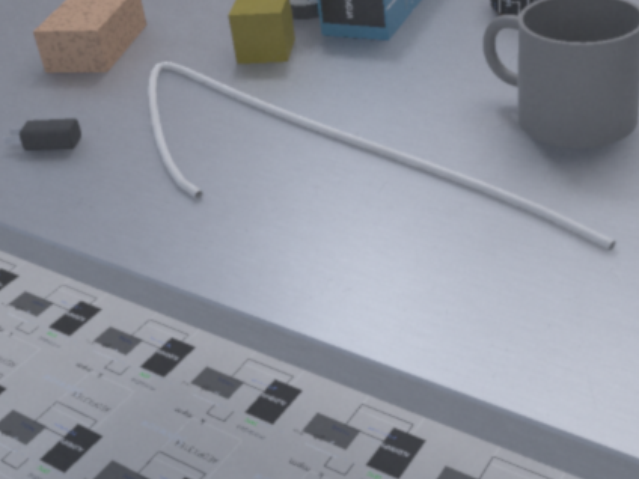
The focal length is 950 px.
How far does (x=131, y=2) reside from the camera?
0.91 meters

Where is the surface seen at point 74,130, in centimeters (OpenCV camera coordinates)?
(-19.3, -8.6, 75.7)

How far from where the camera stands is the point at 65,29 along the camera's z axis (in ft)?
2.79

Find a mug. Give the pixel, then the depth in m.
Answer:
[574,76], 0.644 m

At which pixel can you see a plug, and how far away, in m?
(45, 134), 0.749 m

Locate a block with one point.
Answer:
[262, 27]

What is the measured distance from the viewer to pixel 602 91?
0.65 metres

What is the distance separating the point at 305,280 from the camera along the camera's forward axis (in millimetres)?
590

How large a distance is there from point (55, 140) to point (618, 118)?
16.85 inches

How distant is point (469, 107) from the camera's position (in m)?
0.74

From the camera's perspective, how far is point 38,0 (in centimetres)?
103.6

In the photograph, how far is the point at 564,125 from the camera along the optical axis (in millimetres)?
670

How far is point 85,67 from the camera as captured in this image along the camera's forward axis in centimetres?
86.8

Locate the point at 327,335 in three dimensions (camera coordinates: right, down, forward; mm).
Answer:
(5, 55, 547)
